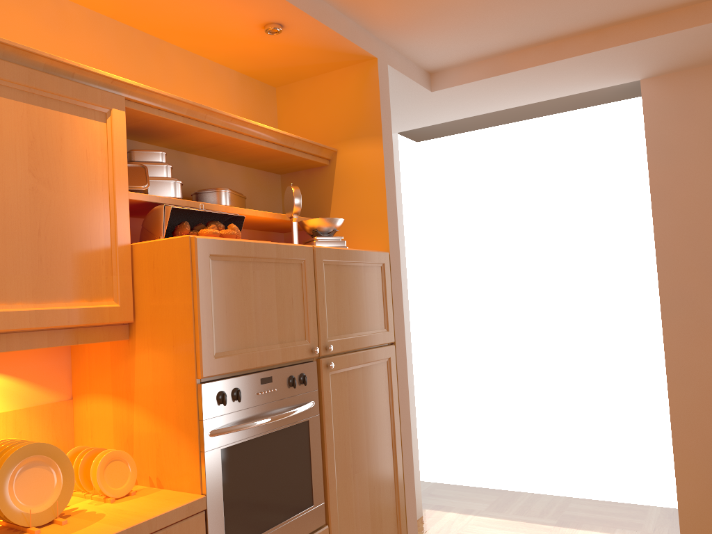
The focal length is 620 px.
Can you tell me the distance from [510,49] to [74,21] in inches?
79.2

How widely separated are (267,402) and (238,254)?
489 mm

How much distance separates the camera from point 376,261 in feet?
8.84

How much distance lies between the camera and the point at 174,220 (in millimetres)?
2096

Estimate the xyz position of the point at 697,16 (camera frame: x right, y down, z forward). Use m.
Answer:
(1.51, -1.11, 2.72)

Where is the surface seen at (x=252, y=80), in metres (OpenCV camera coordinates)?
(-0.51, -0.91, 3.01)

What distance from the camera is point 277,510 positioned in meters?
2.01

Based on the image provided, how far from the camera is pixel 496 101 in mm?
3623

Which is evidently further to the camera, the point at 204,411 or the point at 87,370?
the point at 87,370

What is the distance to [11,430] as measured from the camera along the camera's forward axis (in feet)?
6.17

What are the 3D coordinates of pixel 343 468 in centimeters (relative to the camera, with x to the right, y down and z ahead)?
(-5, 77, 236)

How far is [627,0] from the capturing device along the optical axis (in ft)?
8.70

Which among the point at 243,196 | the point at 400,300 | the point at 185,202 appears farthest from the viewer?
the point at 400,300

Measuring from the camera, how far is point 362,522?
245 cm

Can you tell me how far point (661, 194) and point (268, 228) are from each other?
211 centimetres

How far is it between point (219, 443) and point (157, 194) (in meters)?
0.91

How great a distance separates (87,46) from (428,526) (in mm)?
3373

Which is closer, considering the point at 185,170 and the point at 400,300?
the point at 185,170

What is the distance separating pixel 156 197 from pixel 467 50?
181cm

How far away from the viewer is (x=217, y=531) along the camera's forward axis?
5.81 feet

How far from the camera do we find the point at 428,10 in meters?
2.63

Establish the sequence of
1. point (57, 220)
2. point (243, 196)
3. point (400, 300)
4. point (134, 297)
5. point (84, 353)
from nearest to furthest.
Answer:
point (57, 220)
point (134, 297)
point (84, 353)
point (243, 196)
point (400, 300)

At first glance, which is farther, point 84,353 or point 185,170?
point 185,170
